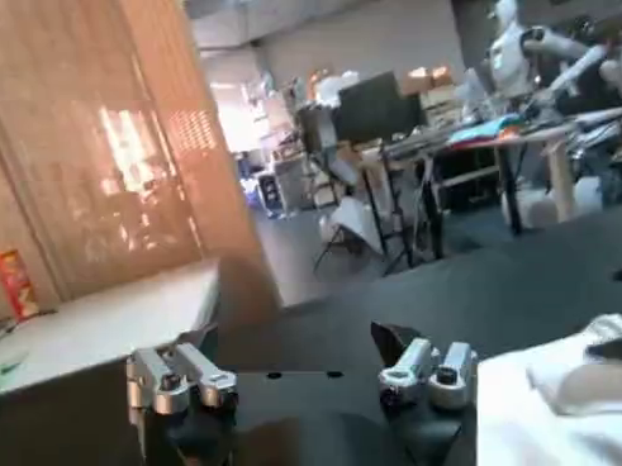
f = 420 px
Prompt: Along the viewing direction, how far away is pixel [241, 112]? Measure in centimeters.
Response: 642.8 centimeters.

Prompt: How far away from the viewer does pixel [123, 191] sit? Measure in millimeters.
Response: 1272 millimeters.

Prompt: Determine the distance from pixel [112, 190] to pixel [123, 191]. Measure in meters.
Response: 0.037 meters.

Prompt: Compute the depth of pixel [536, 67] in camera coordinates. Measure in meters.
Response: 2.896 meters.

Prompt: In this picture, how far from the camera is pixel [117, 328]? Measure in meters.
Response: 0.826 meters.

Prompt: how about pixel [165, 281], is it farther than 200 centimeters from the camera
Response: No.

